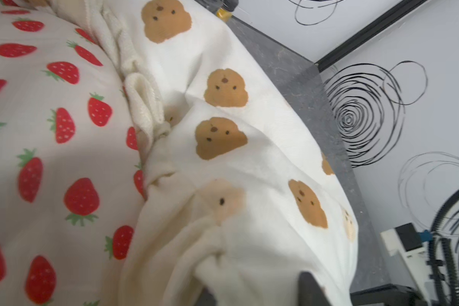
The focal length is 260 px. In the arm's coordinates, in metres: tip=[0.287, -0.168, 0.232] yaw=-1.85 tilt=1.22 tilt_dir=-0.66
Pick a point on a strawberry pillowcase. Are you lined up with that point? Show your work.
Strawberry pillowcase: at (19, 173)
Where the gripper would land if it went straight down: (260, 278)
Error right in the picture ≈ -0.078 m
Error up in the picture ≈ 0.037 m
Picture right, in the arm's axes = (cos(yaw), sin(yaw)) = (cos(-1.85), sin(-1.85)) = (-0.276, -0.961)
Picture up, in the arm's axes = (-sin(yaw), cos(yaw)) = (0.961, -0.276)
Move = error right × picture right + error up × picture up = -0.078 × (-0.276, -0.961) + 0.037 × (0.961, -0.276) = (0.057, 0.065) m
Target = tip + move = (0.287, -0.168) + (0.057, 0.065) = (0.344, -0.103) m
Distance to move = √(0.057² + 0.065²) = 0.086 m
Lined up (within 0.02 m)? 0.086 ≥ 0.02, so no
